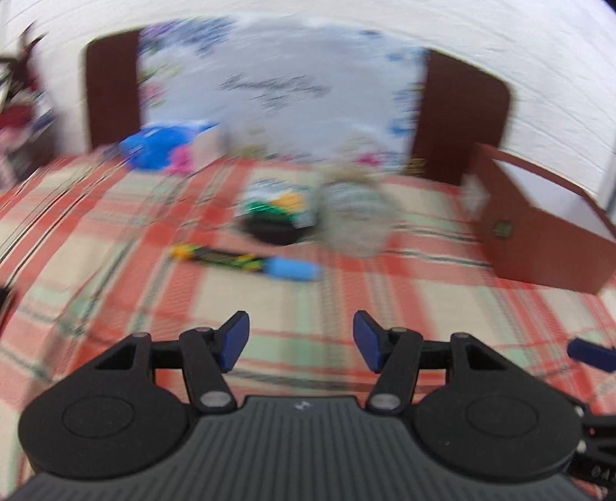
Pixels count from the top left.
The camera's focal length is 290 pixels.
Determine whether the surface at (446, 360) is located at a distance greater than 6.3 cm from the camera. yes
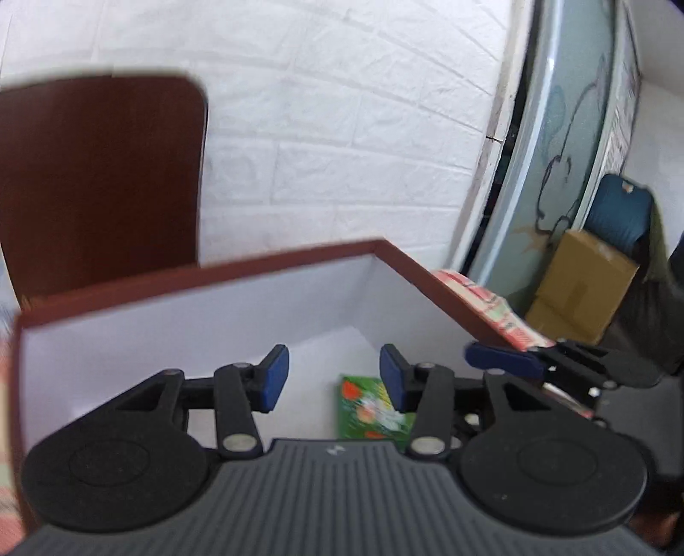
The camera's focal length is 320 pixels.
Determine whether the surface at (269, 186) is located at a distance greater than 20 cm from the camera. yes
